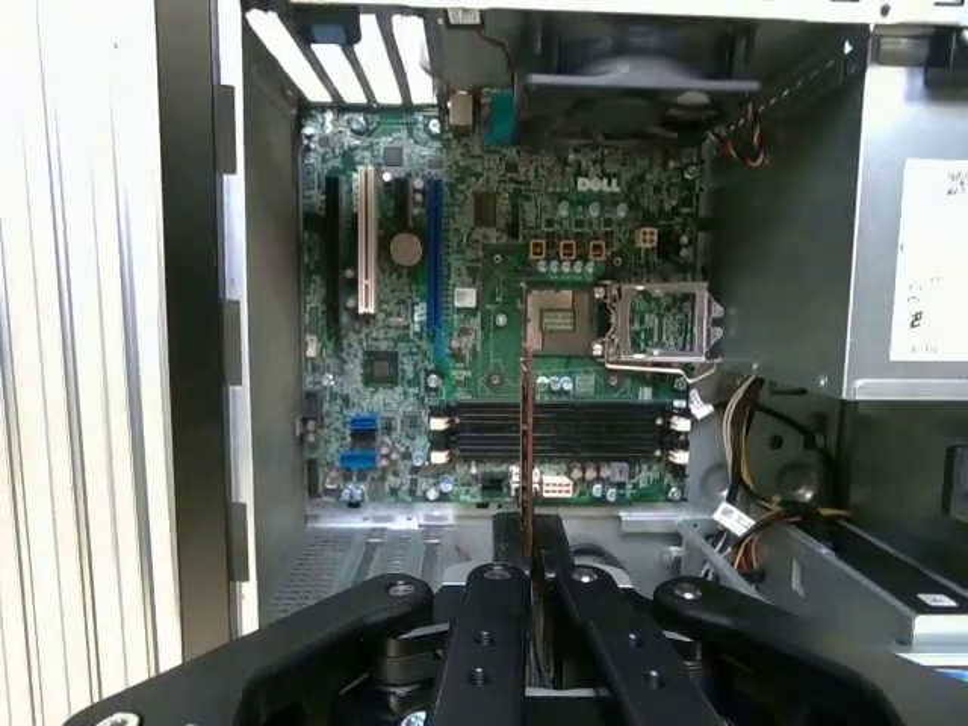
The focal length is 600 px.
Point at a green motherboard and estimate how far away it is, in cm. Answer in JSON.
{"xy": [502, 241], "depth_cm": 37.1}
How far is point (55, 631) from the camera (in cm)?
40.4
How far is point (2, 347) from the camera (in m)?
0.383
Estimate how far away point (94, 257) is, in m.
0.373
